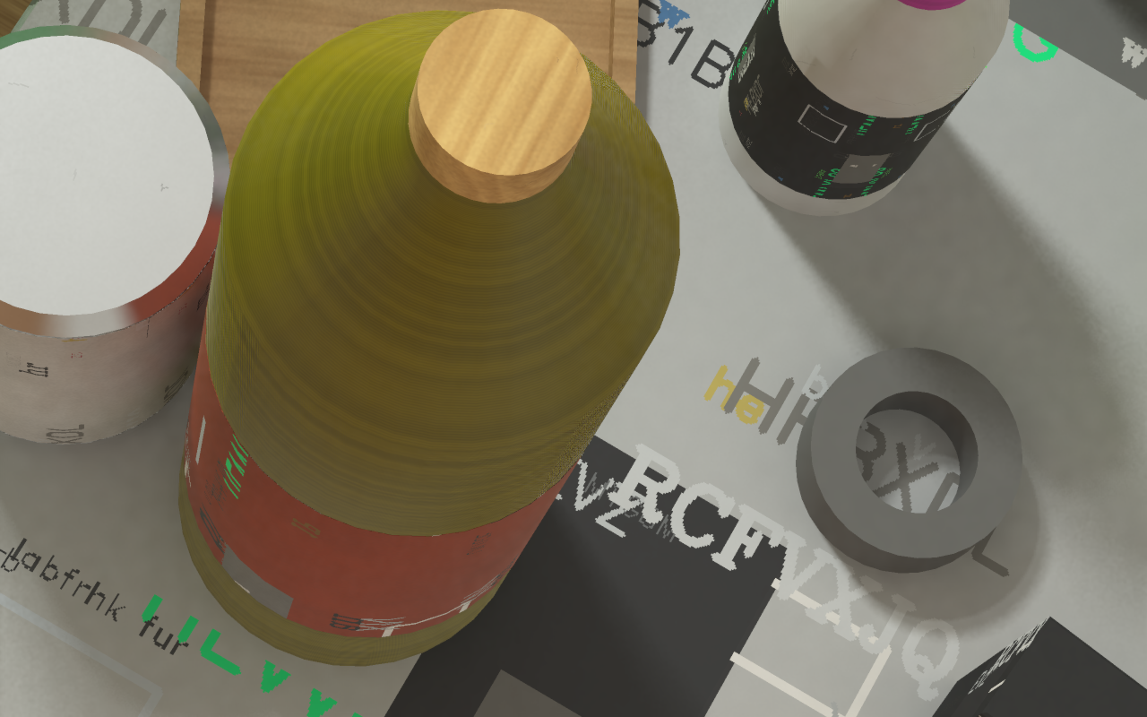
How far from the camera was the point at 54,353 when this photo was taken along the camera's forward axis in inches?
31.99

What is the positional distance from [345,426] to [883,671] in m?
0.277

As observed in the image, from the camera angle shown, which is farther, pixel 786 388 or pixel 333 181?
pixel 786 388

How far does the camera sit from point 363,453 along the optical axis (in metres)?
0.690

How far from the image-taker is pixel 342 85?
0.662m

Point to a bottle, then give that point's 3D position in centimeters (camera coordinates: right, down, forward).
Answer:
[415,325], at (-2.9, -0.6, 65.1)

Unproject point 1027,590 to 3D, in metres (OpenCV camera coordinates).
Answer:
(0.117, 0.060, 0.927)

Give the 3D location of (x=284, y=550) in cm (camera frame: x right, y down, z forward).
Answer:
(-6.4, 4.3, 79.5)

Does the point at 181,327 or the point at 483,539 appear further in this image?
the point at 181,327

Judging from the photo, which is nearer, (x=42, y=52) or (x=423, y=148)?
(x=423, y=148)

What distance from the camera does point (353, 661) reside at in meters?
0.891

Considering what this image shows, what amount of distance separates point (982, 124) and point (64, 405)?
10.36 inches

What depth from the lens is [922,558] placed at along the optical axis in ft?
2.974

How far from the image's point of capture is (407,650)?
2.909 ft

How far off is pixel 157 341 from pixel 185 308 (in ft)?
0.038

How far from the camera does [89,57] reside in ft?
2.666

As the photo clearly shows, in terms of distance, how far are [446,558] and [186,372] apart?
0.143 metres

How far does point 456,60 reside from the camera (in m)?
0.611
